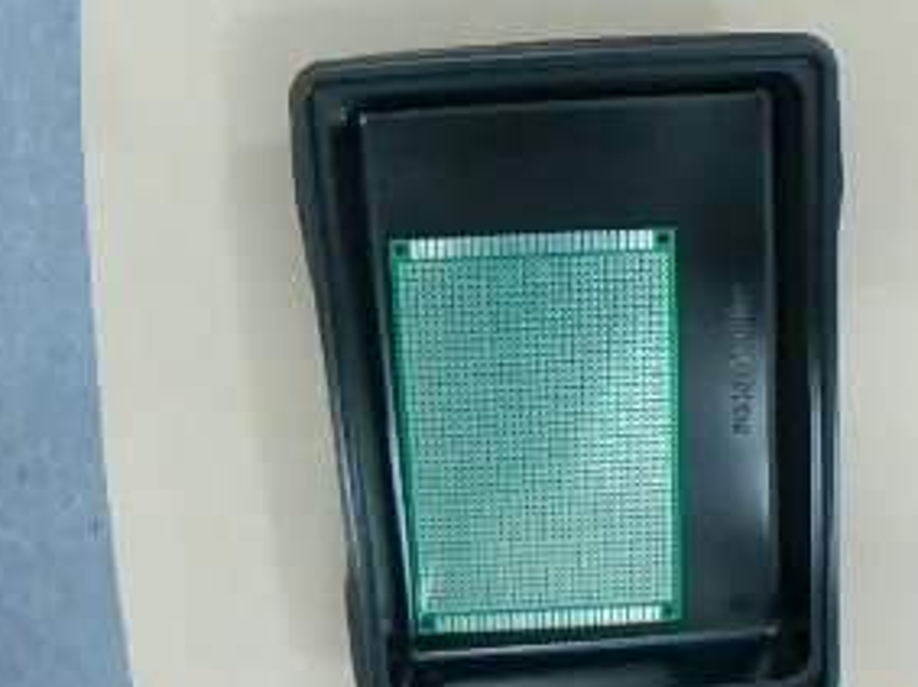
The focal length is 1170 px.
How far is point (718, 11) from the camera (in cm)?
31.1
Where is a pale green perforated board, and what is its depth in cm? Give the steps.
Position in the image: (536, 341)
Opposite edges: (531, 234), (548, 625)
Size in pixels = √((548 - 531)² + (625 - 234)²) = 391 px
Real size ≈ 11.7 cm
Distance = focal length × real size / size in pixels = 1170 × 11.7 / 391 = 35.0 cm
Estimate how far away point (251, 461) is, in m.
0.334
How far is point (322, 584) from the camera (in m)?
0.343
